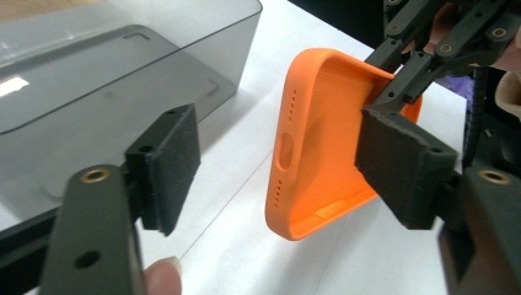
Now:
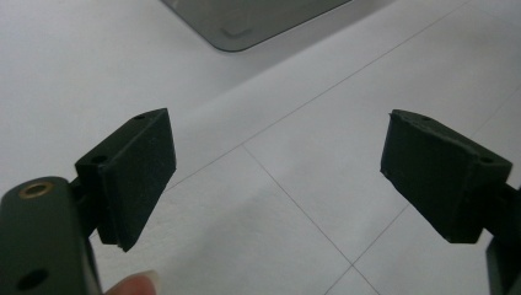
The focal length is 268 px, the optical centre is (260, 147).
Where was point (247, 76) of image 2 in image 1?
hidden
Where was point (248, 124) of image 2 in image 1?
out of view
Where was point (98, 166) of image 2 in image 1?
on the gripper
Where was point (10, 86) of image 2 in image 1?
out of view
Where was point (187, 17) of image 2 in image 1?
out of view
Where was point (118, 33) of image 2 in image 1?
out of view
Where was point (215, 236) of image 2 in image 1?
out of view
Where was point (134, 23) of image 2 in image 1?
out of view
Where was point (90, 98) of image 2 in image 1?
out of view
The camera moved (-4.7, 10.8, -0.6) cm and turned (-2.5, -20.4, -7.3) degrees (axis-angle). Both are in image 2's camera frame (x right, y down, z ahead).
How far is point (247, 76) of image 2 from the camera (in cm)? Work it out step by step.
Same point in image 1: hidden, so can't triangulate
Depth by eye ≈ 20.7 cm
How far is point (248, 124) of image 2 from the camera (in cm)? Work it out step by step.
Same point in image 1: out of view, so can't triangulate
Depth by eye ≈ 18.1 cm
